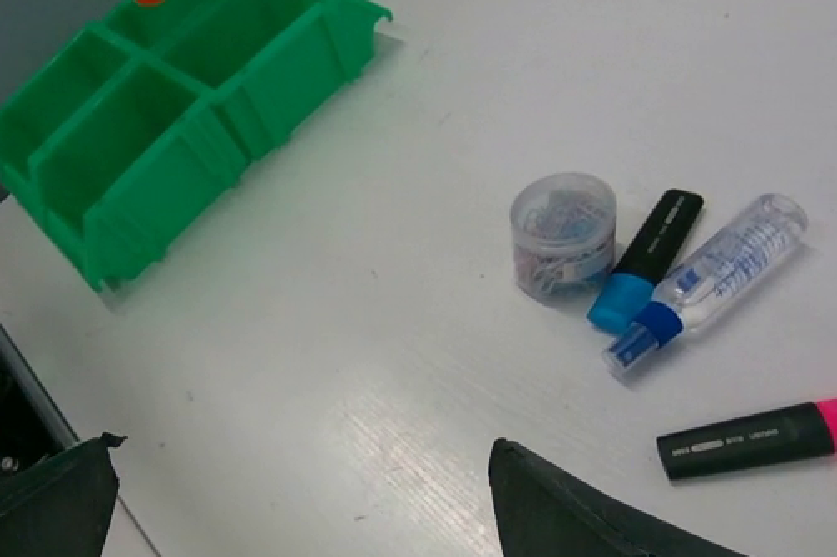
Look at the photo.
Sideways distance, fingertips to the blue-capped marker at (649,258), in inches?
7.7 inches to the right, approximately.
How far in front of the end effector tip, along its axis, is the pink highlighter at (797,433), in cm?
9.7 centimeters along the approach axis.
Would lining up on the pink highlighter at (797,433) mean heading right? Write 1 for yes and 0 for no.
1
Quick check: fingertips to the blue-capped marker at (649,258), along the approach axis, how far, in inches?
8.5 inches.
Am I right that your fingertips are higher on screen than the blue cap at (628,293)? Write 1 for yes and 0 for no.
0.
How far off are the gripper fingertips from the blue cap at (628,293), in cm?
I'd put it at 29.6 centimeters.
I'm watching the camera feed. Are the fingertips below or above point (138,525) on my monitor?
In the 2D image, the fingertips are above point (138,525).
